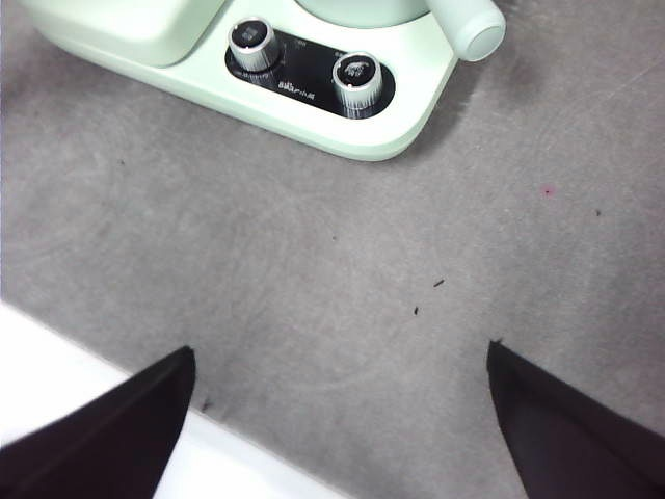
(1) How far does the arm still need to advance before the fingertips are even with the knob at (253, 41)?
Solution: 26.4 centimetres
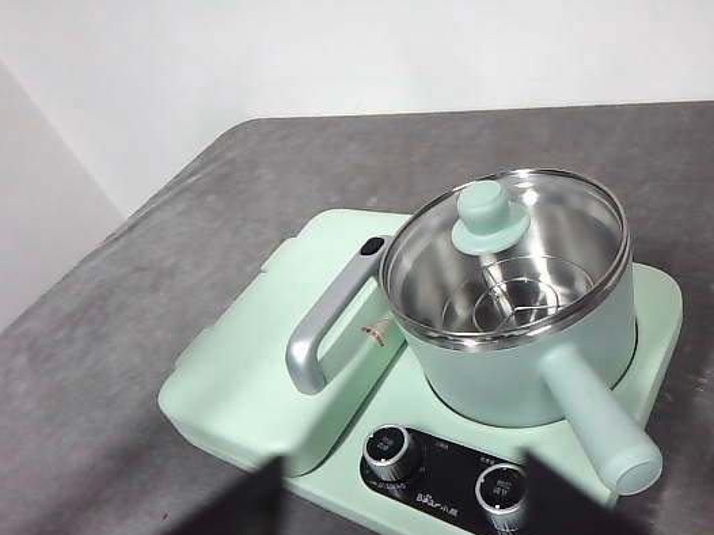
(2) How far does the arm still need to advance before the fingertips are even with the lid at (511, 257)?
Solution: 27.4 centimetres
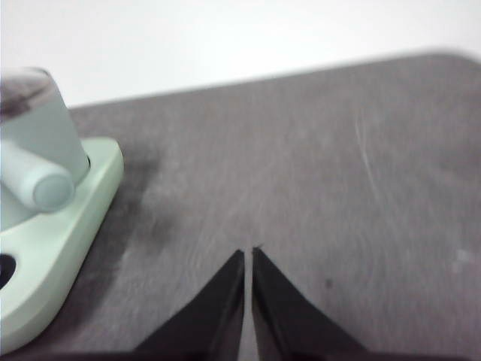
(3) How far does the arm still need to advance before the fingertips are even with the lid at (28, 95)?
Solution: 16.9 centimetres
